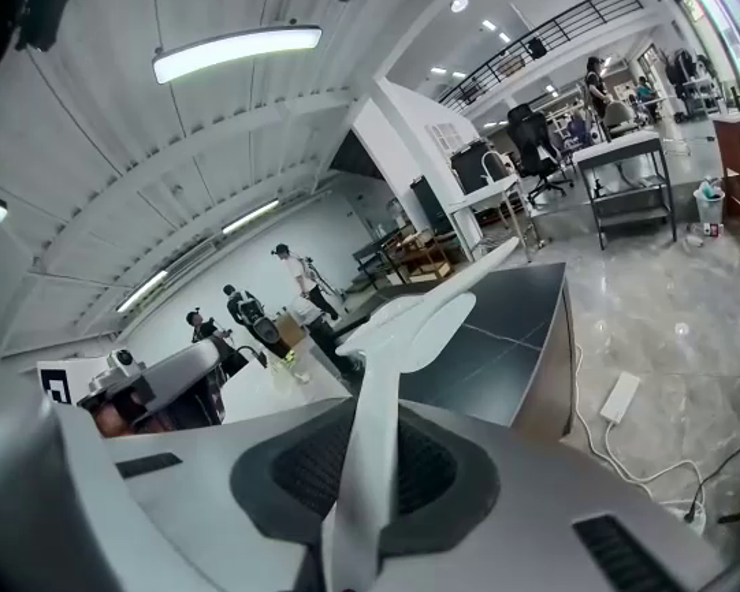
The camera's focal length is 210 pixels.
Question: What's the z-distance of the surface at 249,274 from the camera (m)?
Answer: Approx. 4.35 m

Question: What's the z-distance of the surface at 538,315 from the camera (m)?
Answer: Approx. 0.31 m

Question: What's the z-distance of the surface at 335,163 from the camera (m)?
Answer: Approx. 3.80 m

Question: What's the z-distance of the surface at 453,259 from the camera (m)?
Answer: Approx. 2.75 m

